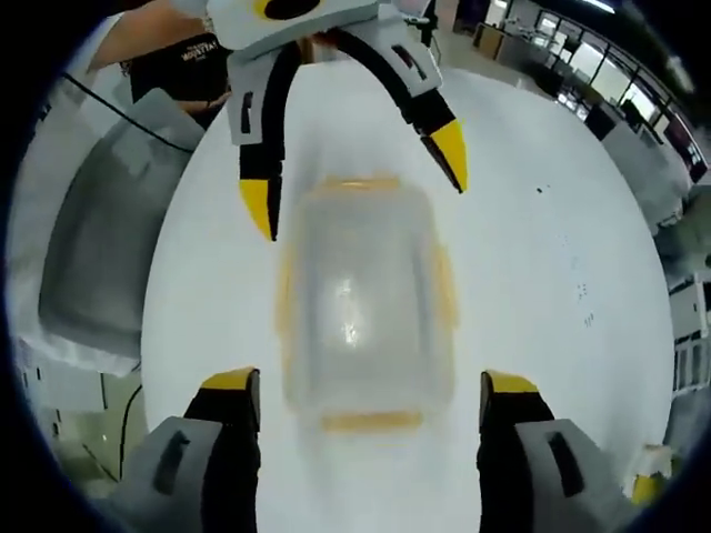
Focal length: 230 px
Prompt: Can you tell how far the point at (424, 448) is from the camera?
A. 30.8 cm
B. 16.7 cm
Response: B

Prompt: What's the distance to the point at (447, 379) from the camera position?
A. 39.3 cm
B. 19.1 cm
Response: B

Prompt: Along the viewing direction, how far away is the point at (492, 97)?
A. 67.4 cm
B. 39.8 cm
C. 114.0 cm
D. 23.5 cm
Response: B

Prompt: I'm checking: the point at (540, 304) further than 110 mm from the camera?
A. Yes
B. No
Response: A

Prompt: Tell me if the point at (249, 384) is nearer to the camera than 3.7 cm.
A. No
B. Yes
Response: A

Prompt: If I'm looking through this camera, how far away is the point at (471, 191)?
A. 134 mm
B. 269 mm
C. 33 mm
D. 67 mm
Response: B

